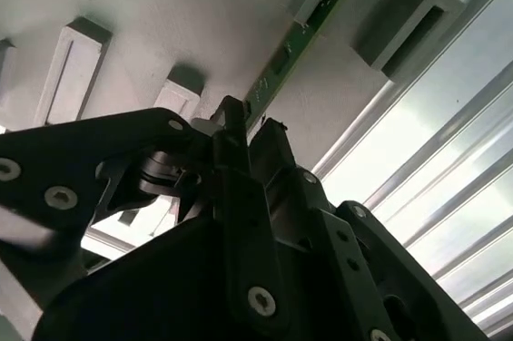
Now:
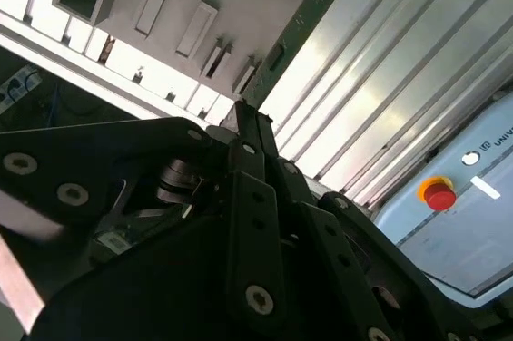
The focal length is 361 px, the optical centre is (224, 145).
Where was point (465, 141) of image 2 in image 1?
out of view
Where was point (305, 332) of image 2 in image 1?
on the gripper
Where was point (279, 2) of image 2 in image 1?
[319, 76]
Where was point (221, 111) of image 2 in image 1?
hidden
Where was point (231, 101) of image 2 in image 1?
hidden
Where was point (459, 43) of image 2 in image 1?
out of view
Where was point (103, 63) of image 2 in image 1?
hidden
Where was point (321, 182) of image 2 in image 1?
hidden
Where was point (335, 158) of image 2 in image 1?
hidden
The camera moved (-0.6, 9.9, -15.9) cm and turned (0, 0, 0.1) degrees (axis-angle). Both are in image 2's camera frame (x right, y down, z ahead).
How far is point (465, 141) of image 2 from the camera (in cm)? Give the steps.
Same point in image 1: out of view, so can't triangulate
Depth by eye ≈ 36.4 cm
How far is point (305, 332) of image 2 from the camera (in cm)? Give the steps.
Same point in image 1: it moves with the camera, so can't triangulate
Depth by eye ≈ 7.2 cm
